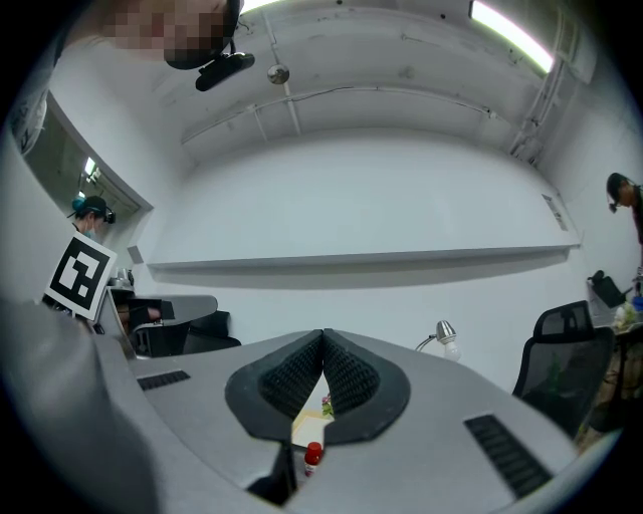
Q: Range to the surface at 259,178?
A: ~49.9 inches
Q: What is the distance between the camera and the surface at 401,172?
A: ~41.8 inches
Q: Please report the distance between the lens and the surface at 316,305.
A: ~34.5 inches
Q: Determine whether the surface at 408,161 is positioned at a distance of less than 25 inches from the camera.
A: no
Q: Estimate depth: the surface at 255,265.
A: ~39.4 inches
Q: Need depth of the surface at 316,211 from the camera.
A: ~38.7 inches
Q: Work out how far the surface at 428,279 is from the camera's viewpoint.
A: ~33.3 inches
